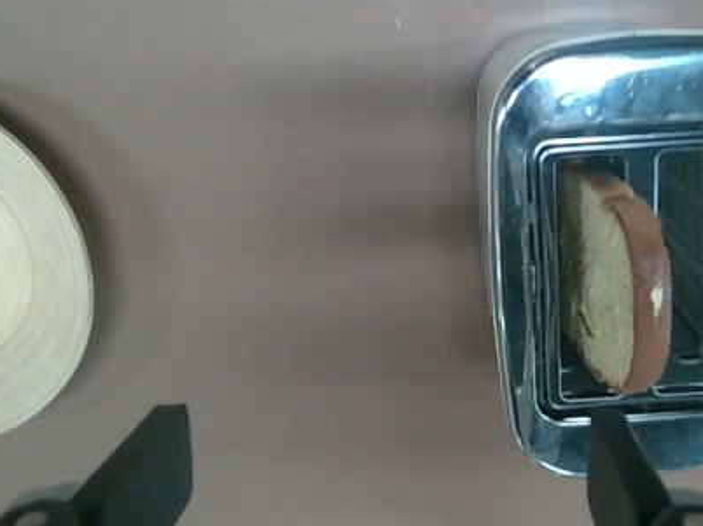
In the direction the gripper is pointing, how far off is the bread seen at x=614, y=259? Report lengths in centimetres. Approx. 16 cm
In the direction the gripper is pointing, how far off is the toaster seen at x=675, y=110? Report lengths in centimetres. Approx. 18 cm
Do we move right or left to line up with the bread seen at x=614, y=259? Right
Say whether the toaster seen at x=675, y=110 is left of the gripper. No
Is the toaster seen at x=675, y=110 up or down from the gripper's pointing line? Up
